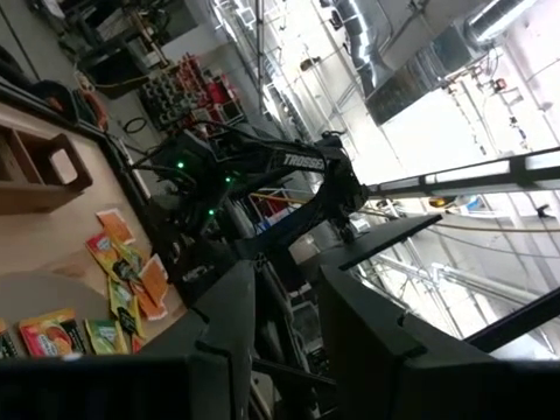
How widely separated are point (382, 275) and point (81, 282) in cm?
401.4

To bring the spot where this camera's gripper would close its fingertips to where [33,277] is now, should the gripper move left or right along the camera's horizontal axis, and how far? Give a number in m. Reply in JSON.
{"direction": "left", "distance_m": 0.194}

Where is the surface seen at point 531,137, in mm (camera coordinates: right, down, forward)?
(1582, -460, 2473)

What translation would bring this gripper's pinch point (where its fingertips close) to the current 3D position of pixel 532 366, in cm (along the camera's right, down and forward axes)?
(2.2, -0.4, -7.1)

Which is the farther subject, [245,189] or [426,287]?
[426,287]

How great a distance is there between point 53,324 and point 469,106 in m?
2.974

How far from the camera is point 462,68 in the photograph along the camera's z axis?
240.1 cm

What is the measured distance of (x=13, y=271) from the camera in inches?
10.39

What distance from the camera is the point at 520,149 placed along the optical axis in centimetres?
253.8

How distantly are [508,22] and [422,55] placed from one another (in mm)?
541

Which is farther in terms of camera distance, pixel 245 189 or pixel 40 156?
pixel 245 189

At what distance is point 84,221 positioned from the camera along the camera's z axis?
1.273 feet

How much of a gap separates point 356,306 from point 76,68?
347.8 cm

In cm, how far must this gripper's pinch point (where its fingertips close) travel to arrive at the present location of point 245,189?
47.7

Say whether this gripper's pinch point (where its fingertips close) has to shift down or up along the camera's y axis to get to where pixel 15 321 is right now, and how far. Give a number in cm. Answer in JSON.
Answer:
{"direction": "down", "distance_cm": 5.6}

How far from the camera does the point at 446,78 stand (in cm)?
253.7

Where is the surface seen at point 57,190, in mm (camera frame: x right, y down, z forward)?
(-212, -18, 346)

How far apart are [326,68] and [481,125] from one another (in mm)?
1958

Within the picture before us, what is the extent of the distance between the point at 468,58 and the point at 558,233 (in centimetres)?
143.2

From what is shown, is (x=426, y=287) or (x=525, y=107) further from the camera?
(x=426, y=287)

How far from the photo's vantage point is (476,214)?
128.16 inches

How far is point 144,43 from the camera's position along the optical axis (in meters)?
3.492

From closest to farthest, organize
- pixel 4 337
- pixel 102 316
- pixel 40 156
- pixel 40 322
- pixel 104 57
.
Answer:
pixel 4 337 → pixel 40 322 → pixel 102 316 → pixel 40 156 → pixel 104 57

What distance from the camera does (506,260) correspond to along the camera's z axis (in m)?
3.217

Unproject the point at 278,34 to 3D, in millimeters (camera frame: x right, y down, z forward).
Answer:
(-25, -1881, 4058)

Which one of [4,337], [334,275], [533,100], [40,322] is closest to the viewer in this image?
[334,275]

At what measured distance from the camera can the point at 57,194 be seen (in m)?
0.348
